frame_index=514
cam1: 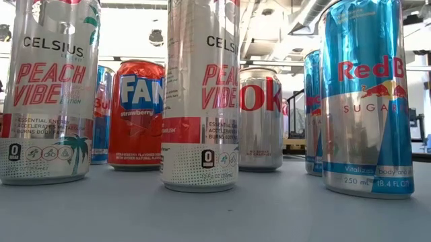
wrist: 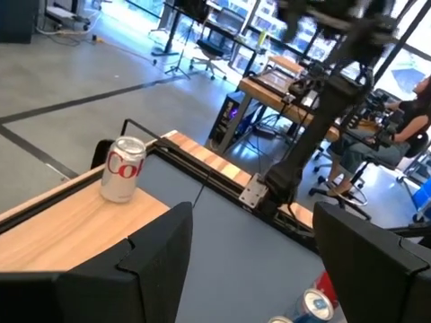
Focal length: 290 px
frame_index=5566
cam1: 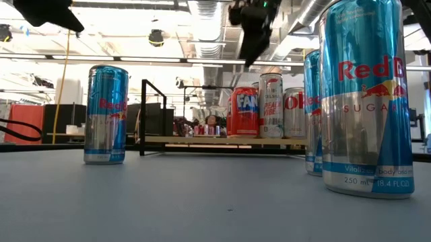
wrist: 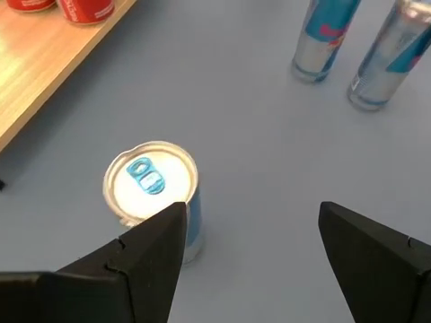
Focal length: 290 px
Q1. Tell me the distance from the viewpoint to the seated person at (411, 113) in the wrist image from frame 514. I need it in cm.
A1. 259

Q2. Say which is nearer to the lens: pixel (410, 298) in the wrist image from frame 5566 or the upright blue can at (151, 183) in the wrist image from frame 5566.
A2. pixel (410, 298) in the wrist image from frame 5566

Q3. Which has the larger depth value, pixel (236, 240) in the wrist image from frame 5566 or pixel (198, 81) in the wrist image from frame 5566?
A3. pixel (198, 81) in the wrist image from frame 5566

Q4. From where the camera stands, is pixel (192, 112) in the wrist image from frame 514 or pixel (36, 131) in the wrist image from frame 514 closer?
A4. pixel (36, 131) in the wrist image from frame 514

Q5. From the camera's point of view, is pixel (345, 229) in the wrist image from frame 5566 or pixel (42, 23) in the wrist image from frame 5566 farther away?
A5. pixel (42, 23) in the wrist image from frame 5566

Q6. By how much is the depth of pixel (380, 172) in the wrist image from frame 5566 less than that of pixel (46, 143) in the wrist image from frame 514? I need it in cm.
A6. 177

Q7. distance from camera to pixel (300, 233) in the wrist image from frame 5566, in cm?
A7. 28

